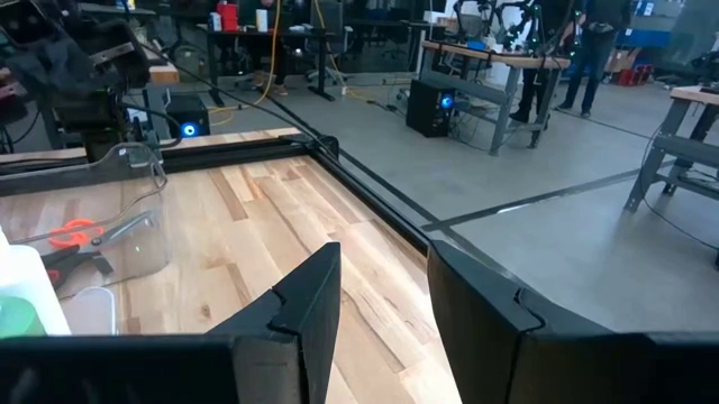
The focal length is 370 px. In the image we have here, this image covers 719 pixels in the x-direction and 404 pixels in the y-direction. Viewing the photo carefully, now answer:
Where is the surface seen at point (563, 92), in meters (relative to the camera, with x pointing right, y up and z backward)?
(2.785, 1.469, -4.920)

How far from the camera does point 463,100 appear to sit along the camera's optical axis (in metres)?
3.542

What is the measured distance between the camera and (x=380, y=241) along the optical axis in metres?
0.519

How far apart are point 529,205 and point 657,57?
14.024 feet

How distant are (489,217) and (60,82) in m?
2.299

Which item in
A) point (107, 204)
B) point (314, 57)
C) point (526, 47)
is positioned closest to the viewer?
point (107, 204)

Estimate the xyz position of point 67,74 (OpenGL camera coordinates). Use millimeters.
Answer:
(-322, 141, -403)

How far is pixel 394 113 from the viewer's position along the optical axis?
4.302 metres

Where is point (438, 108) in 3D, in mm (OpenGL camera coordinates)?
(767, 877, -3460)

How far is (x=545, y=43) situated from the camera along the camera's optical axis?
316.7cm

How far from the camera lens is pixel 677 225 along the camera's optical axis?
2455mm

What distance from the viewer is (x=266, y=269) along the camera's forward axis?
0.450m

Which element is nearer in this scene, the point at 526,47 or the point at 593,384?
the point at 593,384

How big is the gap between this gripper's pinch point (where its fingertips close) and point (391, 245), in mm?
410

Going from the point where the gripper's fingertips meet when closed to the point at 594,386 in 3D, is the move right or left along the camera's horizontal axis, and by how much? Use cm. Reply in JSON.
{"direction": "right", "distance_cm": 1.9}

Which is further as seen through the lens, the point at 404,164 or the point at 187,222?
the point at 404,164

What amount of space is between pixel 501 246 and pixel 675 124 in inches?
57.86

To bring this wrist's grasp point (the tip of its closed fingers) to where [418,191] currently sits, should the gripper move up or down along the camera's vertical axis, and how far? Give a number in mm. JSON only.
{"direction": "up", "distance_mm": 88}

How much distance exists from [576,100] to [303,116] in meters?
3.688

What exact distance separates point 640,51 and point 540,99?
3096mm

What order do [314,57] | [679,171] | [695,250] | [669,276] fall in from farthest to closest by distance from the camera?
[314,57] → [679,171] → [695,250] → [669,276]

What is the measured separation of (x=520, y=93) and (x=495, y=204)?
5.157 ft

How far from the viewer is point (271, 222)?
1.782 ft

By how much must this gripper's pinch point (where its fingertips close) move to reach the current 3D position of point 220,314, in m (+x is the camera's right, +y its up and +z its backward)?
(-0.153, -0.100, -0.272)

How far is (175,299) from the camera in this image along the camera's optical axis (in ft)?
1.297

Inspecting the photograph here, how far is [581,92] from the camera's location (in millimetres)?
4900

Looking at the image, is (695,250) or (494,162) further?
(494,162)
